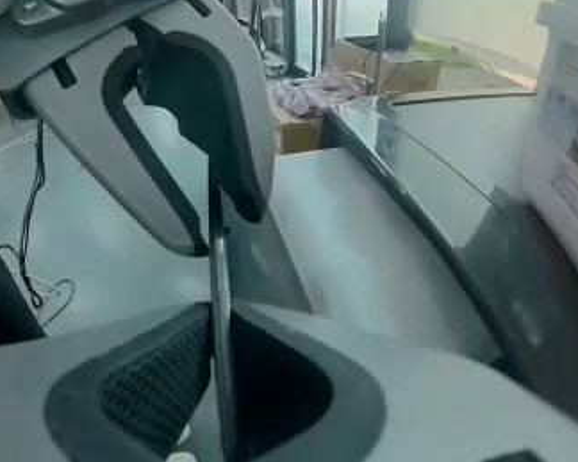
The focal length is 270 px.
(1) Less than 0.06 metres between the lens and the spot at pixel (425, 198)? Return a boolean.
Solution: false
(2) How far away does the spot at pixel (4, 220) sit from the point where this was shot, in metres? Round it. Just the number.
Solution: 1.06
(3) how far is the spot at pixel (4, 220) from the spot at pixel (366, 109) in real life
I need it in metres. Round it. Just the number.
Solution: 1.94
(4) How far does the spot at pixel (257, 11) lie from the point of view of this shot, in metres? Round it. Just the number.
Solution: 2.12
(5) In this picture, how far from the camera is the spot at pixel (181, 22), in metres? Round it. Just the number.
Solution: 0.09
